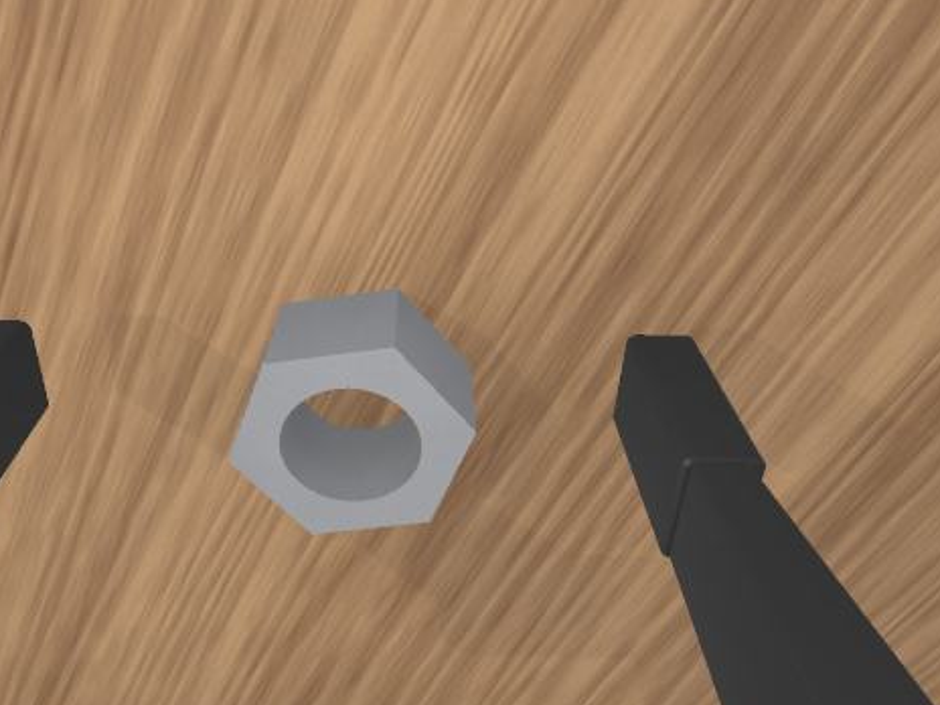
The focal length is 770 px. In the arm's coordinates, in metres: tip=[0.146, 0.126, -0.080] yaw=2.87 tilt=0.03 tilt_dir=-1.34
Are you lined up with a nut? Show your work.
Nut: at (353, 460)
Spot straight below the gripper: (340, 316)
Error right in the picture ≈ 0.002 m
Error up in the picture ≈ -0.022 m
Picture right, in the arm's axes = (cos(yaw), sin(yaw)) = (cos(2.87), sin(2.87)) = (-0.963, 0.268)
Picture up, in the arm's axes = (-sin(yaw), cos(yaw)) = (-0.268, -0.963)
Move = error right · picture right + error up · picture up = 0.002 · (-0.963, 0.268) + (-0.022) · (-0.268, -0.963) = (0.004, 0.022) m
New position = tip + move = (0.146, 0.126) + (0.004, 0.022) = (0.150, 0.148) m
Length of the move = √(0.004² + 0.022²) = 0.022 m
Lined up (within 0.02 m)? 0.022 ≥ 0.02, so no
